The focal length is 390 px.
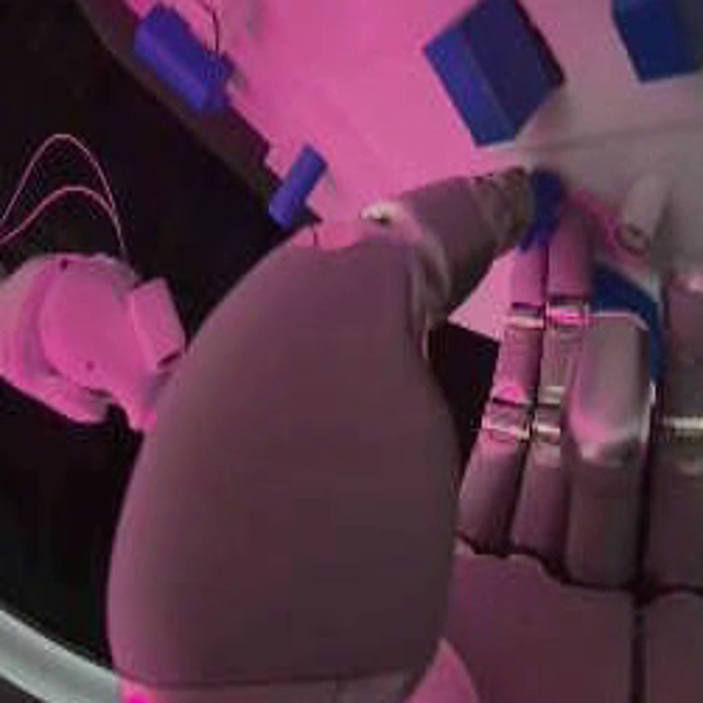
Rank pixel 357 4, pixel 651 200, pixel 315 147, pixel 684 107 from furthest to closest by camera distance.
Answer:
pixel 315 147, pixel 357 4, pixel 651 200, pixel 684 107

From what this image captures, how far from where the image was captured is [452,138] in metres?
0.115

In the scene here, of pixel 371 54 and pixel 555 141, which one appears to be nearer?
pixel 555 141

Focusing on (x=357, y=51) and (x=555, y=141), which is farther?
(x=357, y=51)

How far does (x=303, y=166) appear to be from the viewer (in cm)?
19.3

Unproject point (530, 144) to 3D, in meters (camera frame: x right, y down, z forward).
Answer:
(0.047, -0.045, 0.086)

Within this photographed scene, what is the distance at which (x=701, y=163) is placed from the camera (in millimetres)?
50

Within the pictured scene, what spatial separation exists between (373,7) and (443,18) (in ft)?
0.085

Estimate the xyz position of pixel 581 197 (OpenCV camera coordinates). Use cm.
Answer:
(6.4, -3.5, 8.9)

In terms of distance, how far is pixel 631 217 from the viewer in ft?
0.223

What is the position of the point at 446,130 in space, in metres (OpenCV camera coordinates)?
(0.030, -0.059, 0.113)

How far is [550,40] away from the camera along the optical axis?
5.6 centimetres

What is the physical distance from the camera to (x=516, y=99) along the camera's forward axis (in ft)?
0.194

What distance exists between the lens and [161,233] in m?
0.571

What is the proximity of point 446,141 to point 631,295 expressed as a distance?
7.8cm

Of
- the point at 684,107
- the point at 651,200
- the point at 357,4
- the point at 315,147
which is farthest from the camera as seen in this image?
the point at 315,147

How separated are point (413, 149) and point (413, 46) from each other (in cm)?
4.9

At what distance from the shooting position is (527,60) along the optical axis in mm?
58

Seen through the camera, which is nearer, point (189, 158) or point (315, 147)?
point (315, 147)

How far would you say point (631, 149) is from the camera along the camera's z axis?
6.2 centimetres

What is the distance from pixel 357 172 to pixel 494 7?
14.9cm
